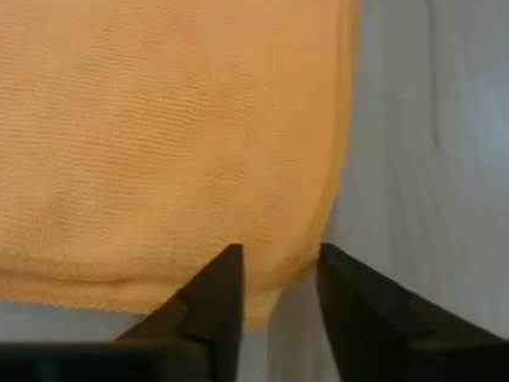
With respect to the fingers, the orange towel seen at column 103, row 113 is located on the left.
The orange towel lies ahead of the gripper tips, along the gripper axis, by forty-six millimetres.
To be aimed dead at the orange towel, I should move in my camera view up.
